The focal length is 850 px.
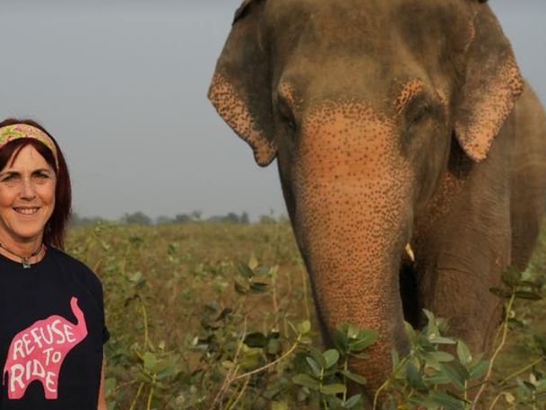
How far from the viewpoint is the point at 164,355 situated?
2.88 meters

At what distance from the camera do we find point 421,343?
212 cm

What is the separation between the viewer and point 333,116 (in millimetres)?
3142

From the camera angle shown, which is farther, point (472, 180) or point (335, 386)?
point (472, 180)

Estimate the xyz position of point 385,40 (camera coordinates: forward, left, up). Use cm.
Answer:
(337, -44, 65)

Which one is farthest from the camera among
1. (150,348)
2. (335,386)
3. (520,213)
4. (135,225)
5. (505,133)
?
(135,225)

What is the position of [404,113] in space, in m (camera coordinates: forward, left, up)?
(3.30, -0.50, 0.35)

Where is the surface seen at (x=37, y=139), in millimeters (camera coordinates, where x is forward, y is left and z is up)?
(1969, 557, 155)

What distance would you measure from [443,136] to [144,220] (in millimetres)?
19829

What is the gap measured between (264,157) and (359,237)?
39.6 inches

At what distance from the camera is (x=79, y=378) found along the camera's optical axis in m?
1.98

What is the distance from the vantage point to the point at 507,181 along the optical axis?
172 inches

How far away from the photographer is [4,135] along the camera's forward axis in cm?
195

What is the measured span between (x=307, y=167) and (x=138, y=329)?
1.65 meters

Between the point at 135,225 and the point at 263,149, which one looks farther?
the point at 135,225

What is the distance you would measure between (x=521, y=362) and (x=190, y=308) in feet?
8.82

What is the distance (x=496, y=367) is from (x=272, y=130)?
3.56 m

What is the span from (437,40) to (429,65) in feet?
0.49

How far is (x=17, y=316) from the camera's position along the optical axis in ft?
6.19

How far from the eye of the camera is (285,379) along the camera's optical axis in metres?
3.20

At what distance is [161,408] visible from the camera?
3.26 m

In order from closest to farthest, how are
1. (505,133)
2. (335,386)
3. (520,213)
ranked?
(335,386), (505,133), (520,213)

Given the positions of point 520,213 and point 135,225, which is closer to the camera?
point 520,213
